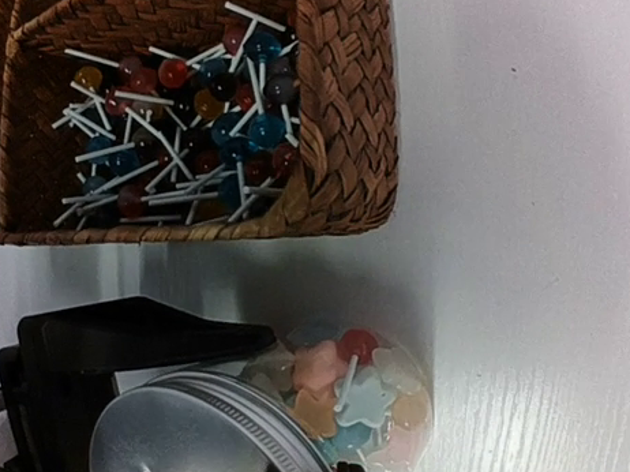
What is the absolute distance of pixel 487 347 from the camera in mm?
166

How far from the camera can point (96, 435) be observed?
0.394 ft

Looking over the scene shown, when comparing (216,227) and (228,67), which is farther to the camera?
(228,67)

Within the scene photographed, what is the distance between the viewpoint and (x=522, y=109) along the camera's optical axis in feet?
0.522

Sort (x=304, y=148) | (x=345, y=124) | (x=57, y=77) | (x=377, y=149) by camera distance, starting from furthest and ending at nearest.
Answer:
(x=57, y=77) > (x=377, y=149) > (x=345, y=124) > (x=304, y=148)

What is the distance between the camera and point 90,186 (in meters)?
0.205

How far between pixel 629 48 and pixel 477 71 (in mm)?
62

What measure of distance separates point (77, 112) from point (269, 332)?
14.0cm

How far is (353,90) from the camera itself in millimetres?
138

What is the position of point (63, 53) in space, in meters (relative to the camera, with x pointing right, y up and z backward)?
(-0.122, 0.091, -0.195)

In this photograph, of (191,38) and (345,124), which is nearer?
(345,124)

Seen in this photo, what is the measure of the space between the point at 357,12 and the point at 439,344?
0.405ft

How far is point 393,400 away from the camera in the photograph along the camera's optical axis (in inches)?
6.46

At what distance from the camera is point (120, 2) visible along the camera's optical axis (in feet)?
0.523

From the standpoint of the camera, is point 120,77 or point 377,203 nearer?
point 377,203

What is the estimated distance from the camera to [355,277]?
18.9 centimetres

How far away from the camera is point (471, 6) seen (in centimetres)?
16.5

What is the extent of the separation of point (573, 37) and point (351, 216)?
0.365 ft

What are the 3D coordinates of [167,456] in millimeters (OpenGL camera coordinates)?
(-38, -57, -108)

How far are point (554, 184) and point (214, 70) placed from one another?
0.150 metres

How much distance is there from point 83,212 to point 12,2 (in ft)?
0.670

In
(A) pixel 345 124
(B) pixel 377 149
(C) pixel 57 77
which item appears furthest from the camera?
(C) pixel 57 77

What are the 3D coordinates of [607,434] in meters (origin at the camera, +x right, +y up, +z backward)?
(0.113, -0.074, -0.145)
